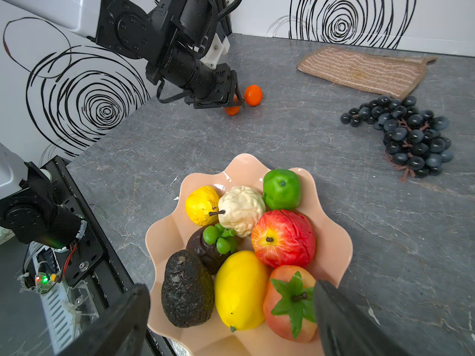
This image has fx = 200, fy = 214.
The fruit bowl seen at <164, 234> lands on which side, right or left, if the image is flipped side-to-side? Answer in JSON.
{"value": "right"}
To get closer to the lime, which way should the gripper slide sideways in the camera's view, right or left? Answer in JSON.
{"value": "right"}
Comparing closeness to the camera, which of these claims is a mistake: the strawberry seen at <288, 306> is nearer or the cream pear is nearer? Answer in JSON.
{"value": "the cream pear is nearer"}
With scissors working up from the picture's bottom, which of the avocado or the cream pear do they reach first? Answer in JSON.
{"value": "the avocado"}
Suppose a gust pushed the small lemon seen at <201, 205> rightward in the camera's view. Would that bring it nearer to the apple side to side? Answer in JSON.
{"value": "yes"}
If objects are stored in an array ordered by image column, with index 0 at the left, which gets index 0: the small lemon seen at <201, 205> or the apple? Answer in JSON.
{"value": "the small lemon"}
